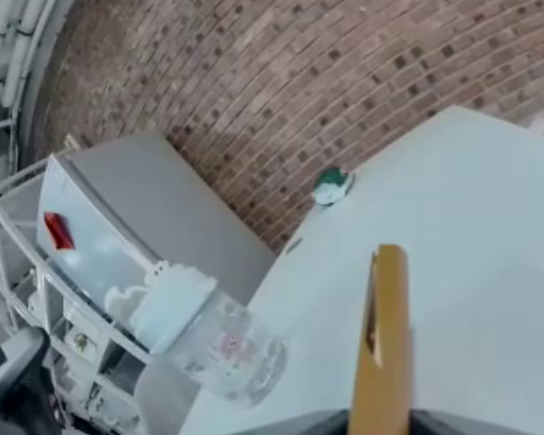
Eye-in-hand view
Between the surface at column 458, row 280 and the surface at column 321, row 81, the nearer to the camera turns out to be the surface at column 458, row 280.
The range from the camera to the surface at column 337, row 152 is 46.6 inches.
The surface at column 215, row 141 sits deeper in the scene than the surface at column 136, row 270, by 15.4 inches.
Along the camera's viewing axis, the surface at column 492, row 215 is 7.4 inches out.
